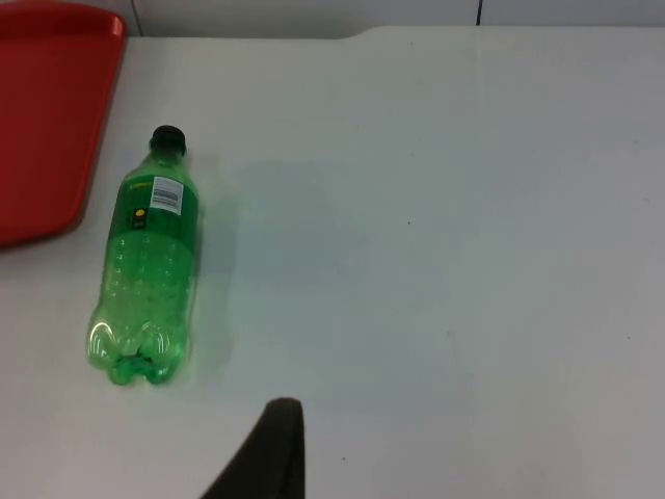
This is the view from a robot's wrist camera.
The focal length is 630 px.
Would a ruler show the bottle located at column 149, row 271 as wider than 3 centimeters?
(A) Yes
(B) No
A
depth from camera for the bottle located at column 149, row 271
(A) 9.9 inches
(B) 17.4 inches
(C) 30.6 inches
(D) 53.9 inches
B
